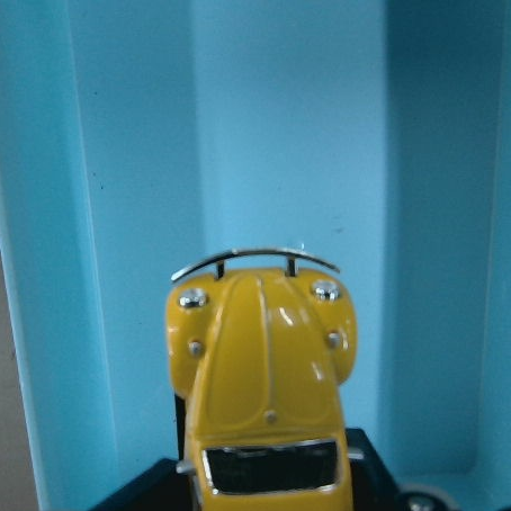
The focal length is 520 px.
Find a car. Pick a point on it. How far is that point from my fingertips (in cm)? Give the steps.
Where the fingertips would meet: at (255, 462), depth ≈ 16.0 cm
Car: at (262, 338), depth ≈ 12.1 cm
Ahead = object depth - fingertip depth = 12.1 - 16.0 = -3.9 cm
Right of the fingertips ≈ -0.1 cm
Down from the fingertips ≈ -4.3 cm
Distance = √(ahead² + right² + down²) = √((-3.9)² + (-0.1)² + (-4.3)²) = 5.8 cm
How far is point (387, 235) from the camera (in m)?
0.279
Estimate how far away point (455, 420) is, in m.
0.306
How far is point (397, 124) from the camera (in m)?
0.265
